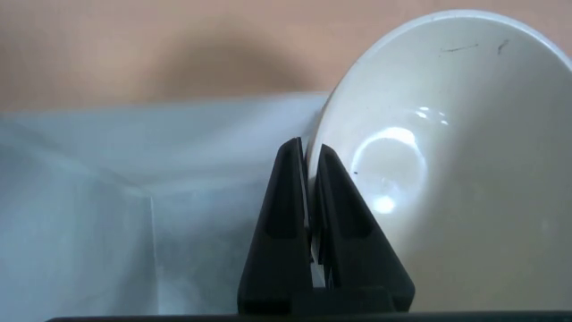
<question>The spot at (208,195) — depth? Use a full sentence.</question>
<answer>The camera is separated from the spot at (208,195) by 85.1 centimeters.</answer>
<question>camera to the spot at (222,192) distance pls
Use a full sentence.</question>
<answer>The spot at (222,192) appears at a camera distance of 86.5 centimeters.</answer>
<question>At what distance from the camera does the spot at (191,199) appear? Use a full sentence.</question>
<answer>Looking through the camera, the spot at (191,199) is about 83.4 centimeters away.</answer>
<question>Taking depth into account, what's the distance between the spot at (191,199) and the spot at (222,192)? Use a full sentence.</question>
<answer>The spot at (191,199) and the spot at (222,192) sit about 8.8 centimeters from each other.</answer>
